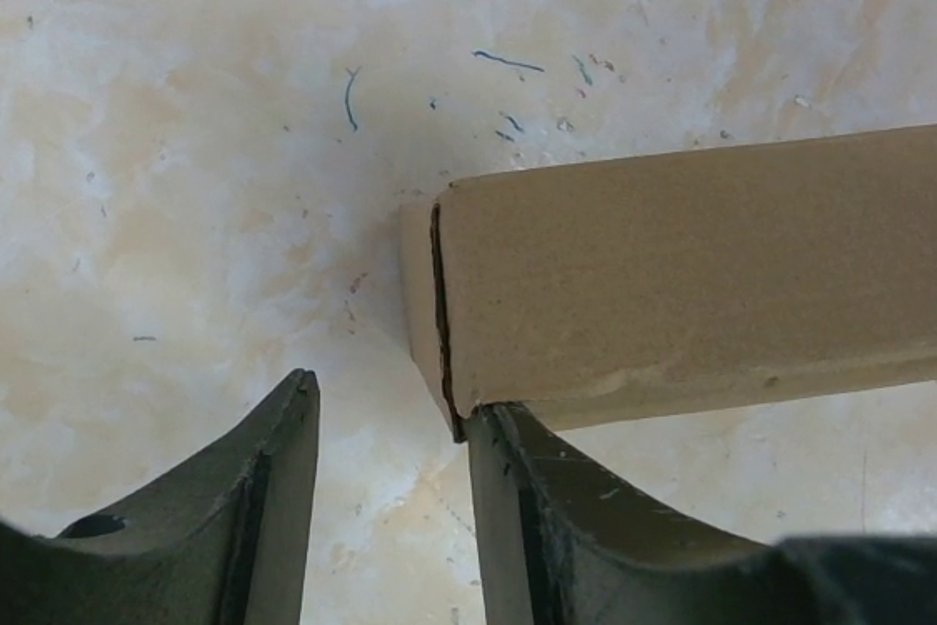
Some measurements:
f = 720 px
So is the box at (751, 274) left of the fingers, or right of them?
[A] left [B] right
B
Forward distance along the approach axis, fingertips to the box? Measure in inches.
0.4 inches
